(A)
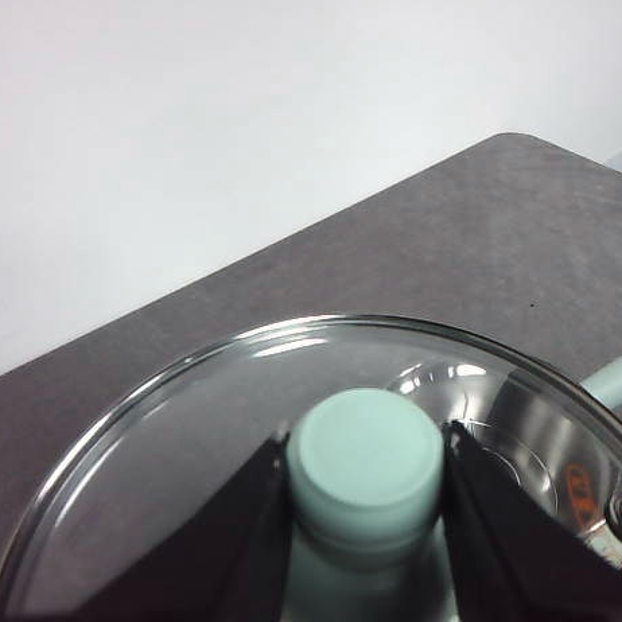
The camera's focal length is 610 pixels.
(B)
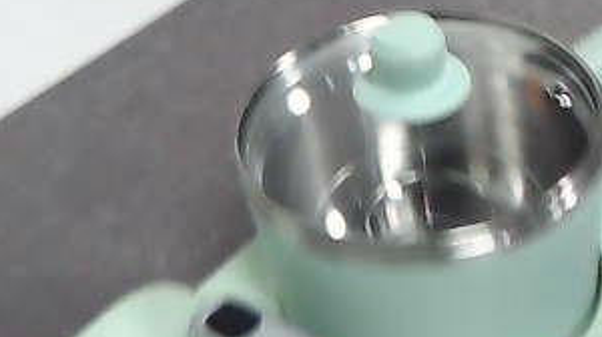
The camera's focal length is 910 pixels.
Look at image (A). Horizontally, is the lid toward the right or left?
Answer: Left
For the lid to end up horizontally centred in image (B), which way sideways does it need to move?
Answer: Left
